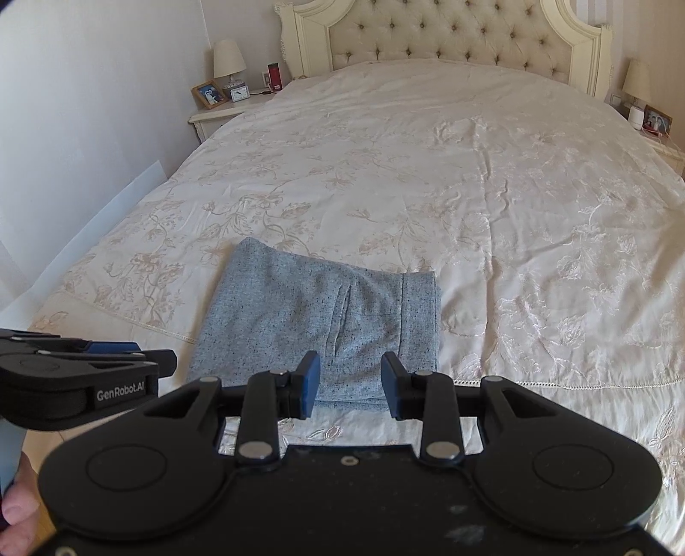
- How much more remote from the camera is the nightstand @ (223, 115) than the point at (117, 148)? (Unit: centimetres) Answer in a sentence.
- Seen from the camera, the nightstand @ (223, 115) lies further off than the point at (117, 148) by about 34.6cm.
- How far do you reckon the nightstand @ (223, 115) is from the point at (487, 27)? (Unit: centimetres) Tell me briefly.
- Straight-line distance, the nightstand @ (223, 115) to the point at (487, 27): 175.4cm.
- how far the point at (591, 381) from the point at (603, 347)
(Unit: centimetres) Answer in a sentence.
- Measured in 3D, the distance from the point at (591, 381) to the point at (603, 347) is 6.9cm.
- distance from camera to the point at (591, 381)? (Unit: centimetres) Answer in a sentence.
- The distance between the lens and the point at (591, 381) is 34.9cm.
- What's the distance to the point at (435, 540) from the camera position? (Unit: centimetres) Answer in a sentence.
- From the viewpoint of this photo, the point at (435, 540) is 3.6cm away.
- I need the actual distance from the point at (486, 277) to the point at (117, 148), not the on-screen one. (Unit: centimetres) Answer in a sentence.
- The point at (486, 277) and the point at (117, 148) are 215.0cm apart.
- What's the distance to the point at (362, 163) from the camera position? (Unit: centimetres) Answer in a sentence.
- The depth of the point at (362, 163) is 76.1cm.
